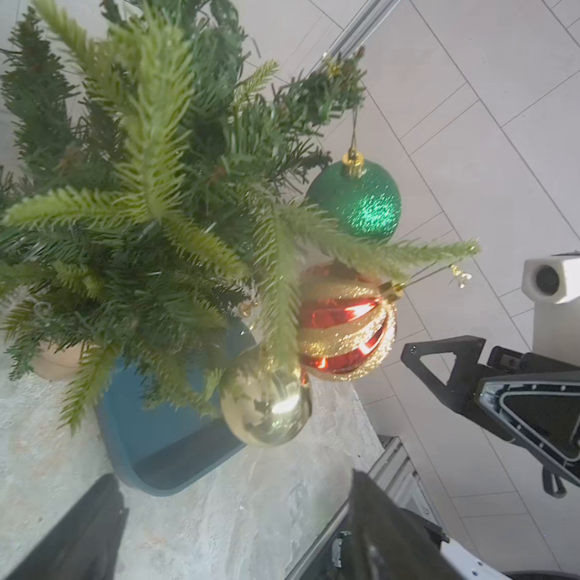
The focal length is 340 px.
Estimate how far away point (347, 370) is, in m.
0.20
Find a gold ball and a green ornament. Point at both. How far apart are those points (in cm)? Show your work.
Gold ball: at (266, 400), depth ≈ 19.0 cm
Green ornament: at (355, 189), depth ≈ 18.8 cm
Offset across the image ≈ 11.9 cm
Depth offset = 19.0 - 18.8 = 0.2 cm
Total distance = √(offset across the image² + depth offset²) = √(11.9² + 0.2²) = 11.9 cm
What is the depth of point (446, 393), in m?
0.30
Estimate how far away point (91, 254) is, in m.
0.25
